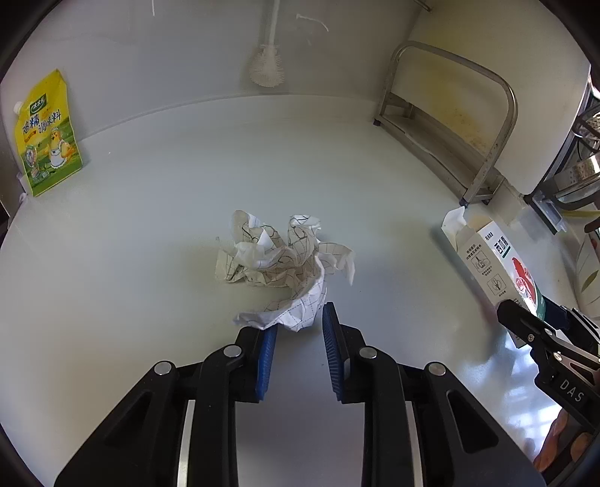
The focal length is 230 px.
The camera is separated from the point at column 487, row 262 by 0.129 m.
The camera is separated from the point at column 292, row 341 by 0.123 m.
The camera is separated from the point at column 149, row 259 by 0.142 m.
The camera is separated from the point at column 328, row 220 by 0.183 m.
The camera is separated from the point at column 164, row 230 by 0.158 m.
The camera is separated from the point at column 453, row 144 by 0.259 m.
